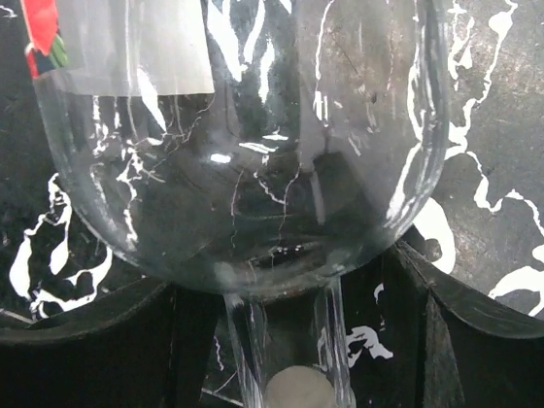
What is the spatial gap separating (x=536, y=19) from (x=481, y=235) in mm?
75

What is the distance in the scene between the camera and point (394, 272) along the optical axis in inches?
4.82

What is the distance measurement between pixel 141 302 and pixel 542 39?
0.14 m

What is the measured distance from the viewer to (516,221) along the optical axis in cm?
14.2

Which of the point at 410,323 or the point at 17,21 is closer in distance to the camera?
the point at 410,323

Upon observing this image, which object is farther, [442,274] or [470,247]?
[470,247]

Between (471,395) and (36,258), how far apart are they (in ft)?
0.59

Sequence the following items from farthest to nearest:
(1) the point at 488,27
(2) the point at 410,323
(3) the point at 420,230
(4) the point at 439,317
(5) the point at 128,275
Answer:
(5) the point at 128,275 → (3) the point at 420,230 → (1) the point at 488,27 → (2) the point at 410,323 → (4) the point at 439,317

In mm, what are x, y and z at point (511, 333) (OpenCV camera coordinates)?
(38, 21, 62)

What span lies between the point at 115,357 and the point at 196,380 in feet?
0.17

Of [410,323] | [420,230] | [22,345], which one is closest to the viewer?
[22,345]

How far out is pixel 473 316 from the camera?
0.07 metres

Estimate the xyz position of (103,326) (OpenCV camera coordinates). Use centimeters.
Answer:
(-2.9, 2.1, 7.6)

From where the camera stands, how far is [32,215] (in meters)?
0.18

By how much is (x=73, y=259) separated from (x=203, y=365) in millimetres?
87

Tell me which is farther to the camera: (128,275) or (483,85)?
(128,275)

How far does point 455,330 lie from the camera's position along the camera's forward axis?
7.0 cm

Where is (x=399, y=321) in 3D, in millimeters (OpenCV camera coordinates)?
(36, 33, 116)

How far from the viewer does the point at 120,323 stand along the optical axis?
0.258 feet

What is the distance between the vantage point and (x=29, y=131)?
17.4cm

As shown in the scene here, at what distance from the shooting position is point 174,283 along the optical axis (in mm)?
107

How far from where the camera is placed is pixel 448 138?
14.0cm

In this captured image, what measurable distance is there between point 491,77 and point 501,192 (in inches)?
1.59
